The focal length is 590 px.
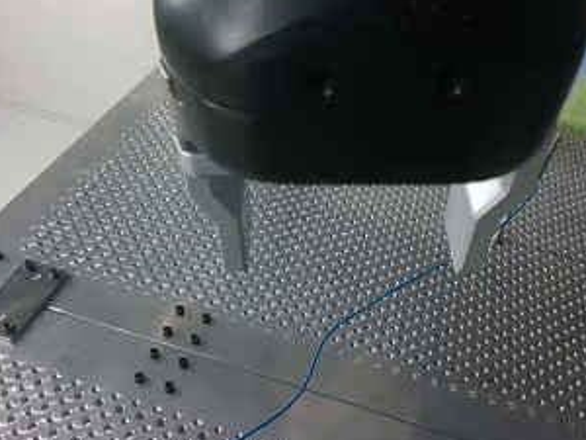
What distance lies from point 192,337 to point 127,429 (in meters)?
0.114

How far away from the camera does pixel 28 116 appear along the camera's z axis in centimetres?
205.7

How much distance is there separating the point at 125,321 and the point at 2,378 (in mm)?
122

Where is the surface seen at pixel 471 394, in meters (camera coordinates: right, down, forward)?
(0.183, 0.178, 0.599)

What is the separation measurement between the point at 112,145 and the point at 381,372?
49.3 cm

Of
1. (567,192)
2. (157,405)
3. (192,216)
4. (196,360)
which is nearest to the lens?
(157,405)

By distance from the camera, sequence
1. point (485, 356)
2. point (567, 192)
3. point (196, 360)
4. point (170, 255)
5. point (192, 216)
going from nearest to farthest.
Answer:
point (196, 360)
point (485, 356)
point (170, 255)
point (192, 216)
point (567, 192)

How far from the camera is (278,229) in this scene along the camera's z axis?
0.754 metres

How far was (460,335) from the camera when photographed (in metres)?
0.657

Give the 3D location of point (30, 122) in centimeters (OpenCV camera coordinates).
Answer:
(-88.2, -32.7, 203.3)

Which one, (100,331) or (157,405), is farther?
(100,331)

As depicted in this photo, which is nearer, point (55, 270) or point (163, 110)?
point (55, 270)

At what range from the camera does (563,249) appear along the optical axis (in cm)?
79.8

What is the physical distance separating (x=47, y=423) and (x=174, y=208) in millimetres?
313

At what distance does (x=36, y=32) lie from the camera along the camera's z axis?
184.9 cm

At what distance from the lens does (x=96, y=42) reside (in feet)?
5.982

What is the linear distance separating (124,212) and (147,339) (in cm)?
20.1

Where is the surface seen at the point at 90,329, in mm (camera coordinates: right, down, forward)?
(-203, 110, 600)

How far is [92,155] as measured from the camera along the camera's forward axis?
2.686 feet

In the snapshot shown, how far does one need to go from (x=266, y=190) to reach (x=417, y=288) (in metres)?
0.244

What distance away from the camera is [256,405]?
1.831 ft

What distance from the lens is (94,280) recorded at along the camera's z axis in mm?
651

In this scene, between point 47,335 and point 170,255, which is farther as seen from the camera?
point 170,255
